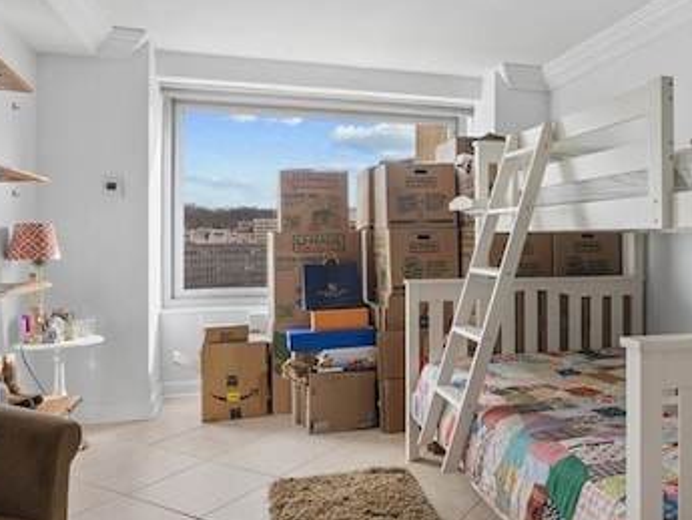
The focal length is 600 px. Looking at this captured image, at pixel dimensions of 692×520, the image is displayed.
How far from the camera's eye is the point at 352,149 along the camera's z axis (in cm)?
476

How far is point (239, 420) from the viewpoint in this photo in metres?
3.84

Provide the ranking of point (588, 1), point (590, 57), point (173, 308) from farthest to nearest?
point (173, 308)
point (590, 57)
point (588, 1)

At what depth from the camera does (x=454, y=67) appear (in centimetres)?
417

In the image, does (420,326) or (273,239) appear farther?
(273,239)

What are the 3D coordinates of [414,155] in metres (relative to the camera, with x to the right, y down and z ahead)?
(0.57, -0.85, 4.78)

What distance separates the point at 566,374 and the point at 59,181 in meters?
3.11

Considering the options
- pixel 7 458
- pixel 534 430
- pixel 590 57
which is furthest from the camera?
pixel 590 57

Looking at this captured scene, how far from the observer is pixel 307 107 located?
4.62 meters

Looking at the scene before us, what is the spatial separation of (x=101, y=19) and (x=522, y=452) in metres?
3.13

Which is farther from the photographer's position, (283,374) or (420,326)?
(283,374)

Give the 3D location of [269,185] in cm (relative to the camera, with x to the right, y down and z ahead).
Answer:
(-57, -59, 473)

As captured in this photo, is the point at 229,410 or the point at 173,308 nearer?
the point at 229,410

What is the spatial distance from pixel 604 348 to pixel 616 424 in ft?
4.61

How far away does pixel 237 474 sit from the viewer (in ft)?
9.73

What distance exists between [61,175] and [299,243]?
147 cm

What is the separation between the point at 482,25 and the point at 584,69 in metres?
0.90

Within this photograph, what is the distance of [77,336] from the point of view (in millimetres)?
3582

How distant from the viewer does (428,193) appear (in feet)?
11.6

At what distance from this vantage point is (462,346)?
102 inches

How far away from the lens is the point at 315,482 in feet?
9.12

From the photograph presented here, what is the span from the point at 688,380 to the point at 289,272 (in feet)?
9.40

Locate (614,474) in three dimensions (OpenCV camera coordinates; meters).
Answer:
(0.72, 0.57, 1.54)
